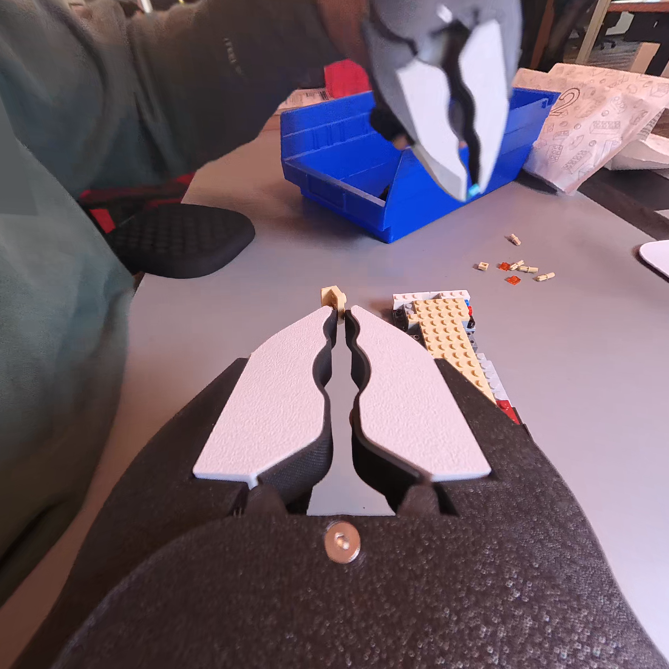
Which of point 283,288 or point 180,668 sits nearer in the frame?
point 180,668

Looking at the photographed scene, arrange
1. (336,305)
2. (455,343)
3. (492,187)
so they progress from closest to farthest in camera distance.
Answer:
(336,305) < (455,343) < (492,187)

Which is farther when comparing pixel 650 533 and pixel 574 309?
pixel 574 309

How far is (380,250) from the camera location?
13.35 inches

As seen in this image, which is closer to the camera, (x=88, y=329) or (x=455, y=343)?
(x=455, y=343)

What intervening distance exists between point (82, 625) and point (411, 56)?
0.26 metres

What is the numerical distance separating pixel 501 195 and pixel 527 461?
44.9cm

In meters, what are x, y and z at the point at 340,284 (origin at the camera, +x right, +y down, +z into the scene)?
(0.007, -0.051, 0.305)

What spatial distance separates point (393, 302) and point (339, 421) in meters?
0.11

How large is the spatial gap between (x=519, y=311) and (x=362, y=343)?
0.22 m

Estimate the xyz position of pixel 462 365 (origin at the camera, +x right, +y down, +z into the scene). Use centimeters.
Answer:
(8.8, 2.0, 20.5)

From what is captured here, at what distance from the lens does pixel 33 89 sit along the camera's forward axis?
23.4 centimetres

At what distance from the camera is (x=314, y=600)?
44 millimetres

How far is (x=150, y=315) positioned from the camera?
11.55 inches

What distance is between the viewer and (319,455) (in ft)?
0.23

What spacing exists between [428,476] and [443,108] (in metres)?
0.22

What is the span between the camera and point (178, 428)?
7.5 cm

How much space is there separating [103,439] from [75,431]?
1.7cm

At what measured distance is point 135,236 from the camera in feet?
1.18

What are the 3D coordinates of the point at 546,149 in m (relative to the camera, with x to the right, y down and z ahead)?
(0.284, -0.248, 0.394)

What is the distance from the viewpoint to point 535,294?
275mm

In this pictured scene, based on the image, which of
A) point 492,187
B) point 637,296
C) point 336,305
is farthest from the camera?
point 492,187

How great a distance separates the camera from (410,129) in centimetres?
19.5
